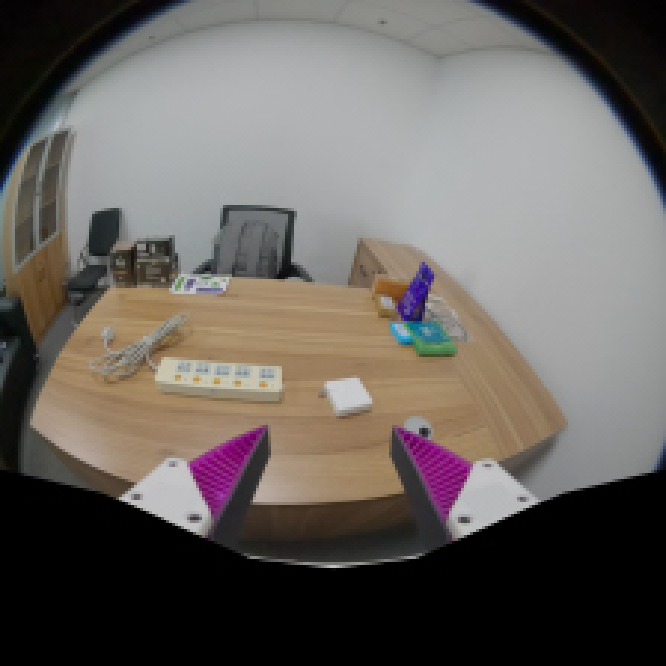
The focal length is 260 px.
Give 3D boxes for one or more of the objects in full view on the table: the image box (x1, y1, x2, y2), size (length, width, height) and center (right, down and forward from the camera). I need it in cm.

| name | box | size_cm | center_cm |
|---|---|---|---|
| white power strip | [155, 357, 282, 401] | [26.4, 7.3, 3.6] | [-23.0, 9.7, 47.4] |
| white square box | [324, 378, 372, 416] | [8.1, 8.0, 2.9] | [2.8, 13.2, 52.0] |

